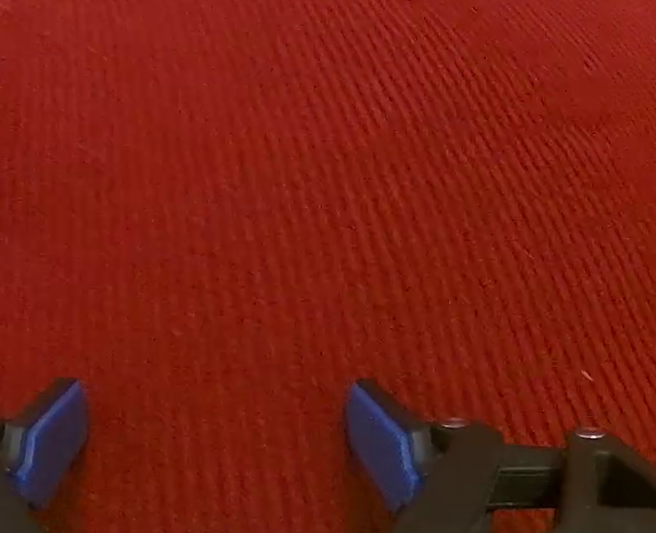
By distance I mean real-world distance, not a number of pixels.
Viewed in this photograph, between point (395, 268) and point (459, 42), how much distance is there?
124mm

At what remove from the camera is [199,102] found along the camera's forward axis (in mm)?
214

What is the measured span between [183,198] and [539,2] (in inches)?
8.43

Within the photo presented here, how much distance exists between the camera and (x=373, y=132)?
0.21 m

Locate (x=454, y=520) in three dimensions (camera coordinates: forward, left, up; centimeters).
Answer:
(7.5, -1.7, -3.3)

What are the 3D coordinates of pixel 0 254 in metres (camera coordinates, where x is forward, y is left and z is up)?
(0.167, 0.097, 0.003)

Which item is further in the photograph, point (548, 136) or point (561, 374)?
point (548, 136)

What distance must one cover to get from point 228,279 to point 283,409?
4.1cm

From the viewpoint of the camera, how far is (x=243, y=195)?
19.0cm

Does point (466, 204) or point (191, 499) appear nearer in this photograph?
point (191, 499)

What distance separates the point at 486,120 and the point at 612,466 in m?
0.16

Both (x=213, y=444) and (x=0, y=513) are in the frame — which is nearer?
(x=0, y=513)

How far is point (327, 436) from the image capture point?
0.473ft

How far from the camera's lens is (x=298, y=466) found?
0.14 m

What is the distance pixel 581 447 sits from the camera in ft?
0.31

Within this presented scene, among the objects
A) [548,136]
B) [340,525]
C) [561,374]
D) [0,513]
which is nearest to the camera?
[0,513]

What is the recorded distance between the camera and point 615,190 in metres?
0.21

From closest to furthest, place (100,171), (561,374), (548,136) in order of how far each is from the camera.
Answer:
1. (561,374)
2. (100,171)
3. (548,136)

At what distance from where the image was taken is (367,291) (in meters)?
0.17

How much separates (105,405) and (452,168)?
5.29 inches

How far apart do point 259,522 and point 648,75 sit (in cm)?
26.2

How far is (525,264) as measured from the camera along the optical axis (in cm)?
18.6

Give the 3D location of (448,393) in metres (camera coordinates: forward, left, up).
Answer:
(0.154, -0.031, -0.032)
